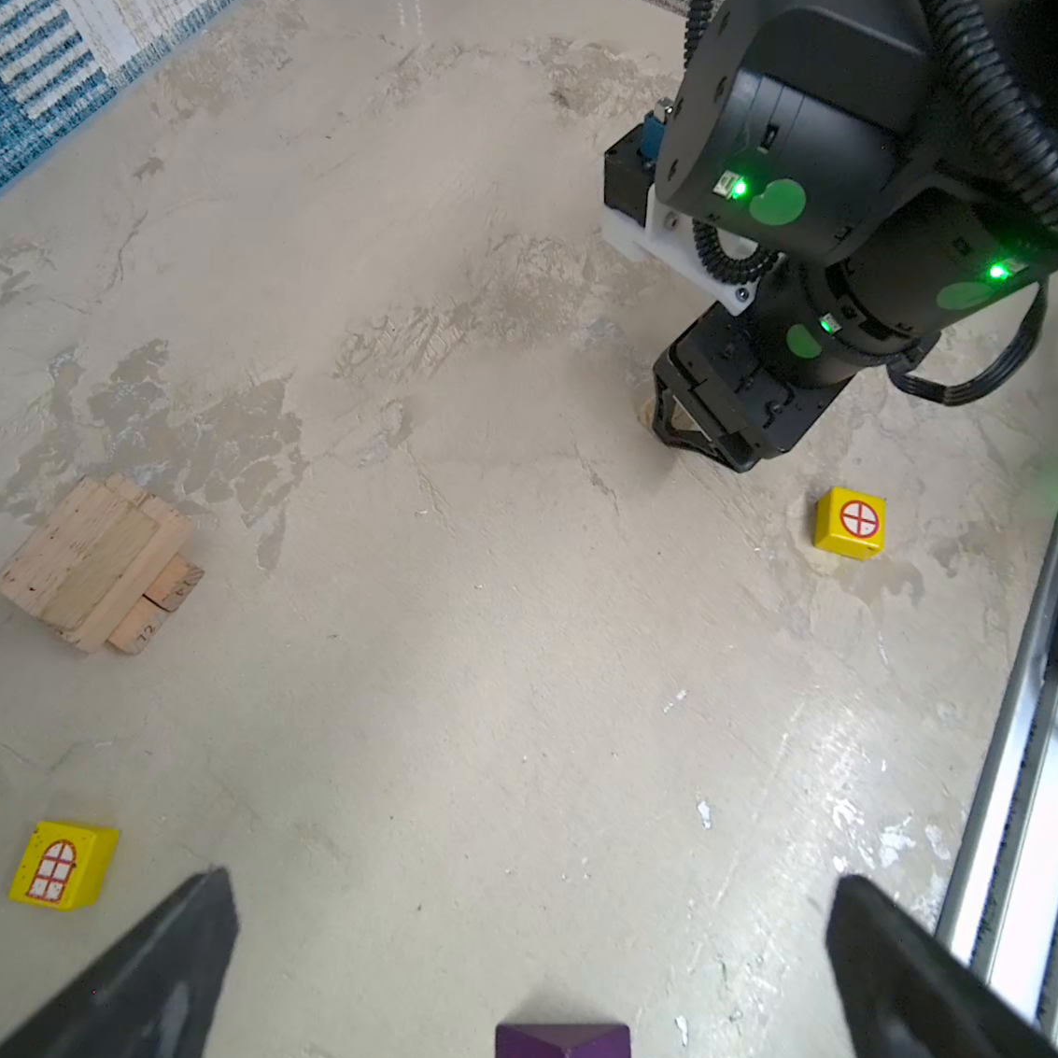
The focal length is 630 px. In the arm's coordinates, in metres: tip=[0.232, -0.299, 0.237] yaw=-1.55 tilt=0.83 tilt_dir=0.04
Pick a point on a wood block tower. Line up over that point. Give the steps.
Wood block tower: pixel (98, 561)
Spot straight below the gripper: (536, 779)
Offset right in the picture ≈ -0.205 m
Offset up in the picture ≈ 0.092 m
Picture right, in the arm's axes = (cos(yaw), sin(yaw)) = (cos(-1.55), sin(-1.55)) = (0.021, -1.000)
Picture up, in the arm's axes = (-sin(yaw), cos(yaw)) = (1.000, 0.021)
Move = offset right × picture right + offset up × picture up = -0.205 × (0.021, -1.000) + 0.092 × (1.000, 0.021) = (0.088, 0.207) m
Goal = tip + move = (0.232, -0.299) + (0.088, 0.207) = (0.320, -0.092) m
Length of the move = √(0.088² + 0.207²) = 0.225 m
Lined up before moving (within 0.02 m)? 0.225 ≥ 0.02, so no
